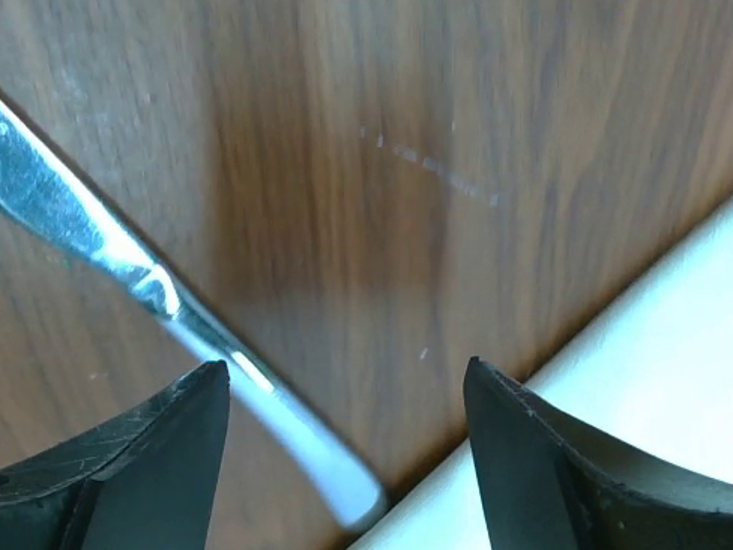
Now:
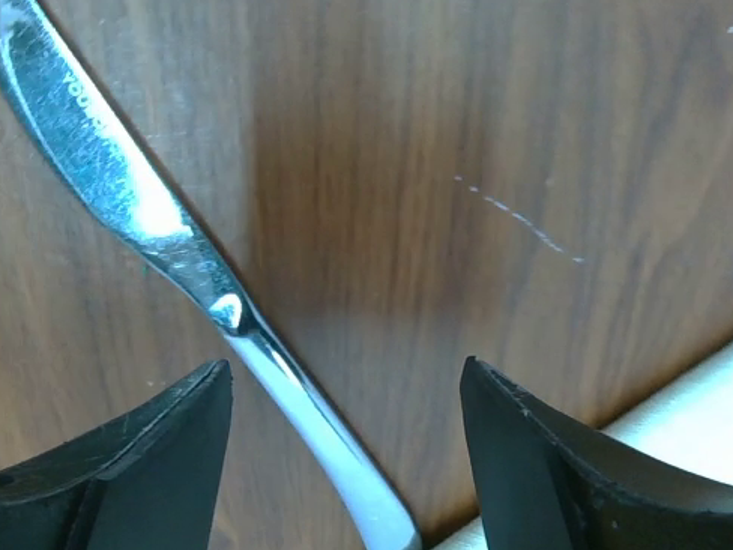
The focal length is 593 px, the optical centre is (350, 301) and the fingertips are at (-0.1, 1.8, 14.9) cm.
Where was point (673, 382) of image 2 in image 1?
[608, 307]
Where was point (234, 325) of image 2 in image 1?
[171, 311]
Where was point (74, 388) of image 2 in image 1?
[16, 391]
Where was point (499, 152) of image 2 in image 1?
[399, 101]
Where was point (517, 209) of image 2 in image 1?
[425, 156]
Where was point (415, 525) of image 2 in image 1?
[378, 482]
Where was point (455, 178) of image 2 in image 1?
[360, 132]
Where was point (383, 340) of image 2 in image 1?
[316, 304]
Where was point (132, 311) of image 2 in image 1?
[62, 305]
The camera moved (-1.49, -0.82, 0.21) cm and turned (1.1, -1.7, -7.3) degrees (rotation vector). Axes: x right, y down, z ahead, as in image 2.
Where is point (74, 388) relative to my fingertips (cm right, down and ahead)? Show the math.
Match in image 1: (16, 391)
Lens distortion: small
Without the rotation = (16, 391) rotated by (-1.1, 1.7, 7.3) degrees = (29, 360)
Disparity in x = 29 − 74 = -45 px
Pixels from centre = 29 − 350 = -321 px
Depth = (focal length × move right − pixels from centre × move ahead) / disparity = (593 × (-1.49) − (-321) × 0.21) / (-45) = (-883.57 − (-67.41)) / (-45) = -816.16 / (-45) = 18.1 cm
Right of the camera = (x − centre x) × depth / focal length = (74 − 350) × 18.1 / 593 = -8.4 cm
Down from the camera = (y − centre y) × depth / focal length = (388 − 301) × 18.1 / 593 = 2.7 cm
From the fingertips = (right, down, depth) − fingertips = (-8.4, 2.7, 18.1) − (-0.1, 1.8, 14.9) = (-8.3, 0.9, 3.2) cm
Is that point where the fingertips would close? no
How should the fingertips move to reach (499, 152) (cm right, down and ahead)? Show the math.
Match in image 1: (399, 101)
Lens distortion: small
Without the rotation = (399, 101) rotated by (-1.1, 1.7, 7.3) degrees = (441, 122)
Disparity in x = 441 − 499 = -58 px
Pixels from centre = 441 − 350 = 91 px
Depth = (focal length × move right − pixels from centre × move ahead) / disparity = (593 × (-1.49) − 91 × 0.21) / (-58) = (-883.57 − 19.11) / (-58) = -902.68 / (-58) = 15.6 cm
Right of the camera = (x − centre x) × depth / focal length = (499 − 350) × 15.6 / 593 = 3.9 cm
Down from the camera = (y − centre y) × depth / focal length = (152 − 301) × 15.6 / 593 = -3.9 cm
From the fingertips = (right, down, depth) − fingertips = (3.9, -3.9, 15.6) − (-0.1, 1.8, 14.9) = (4.0, -5.7, 0.7) cm
Is that point where the fingertips would close? no
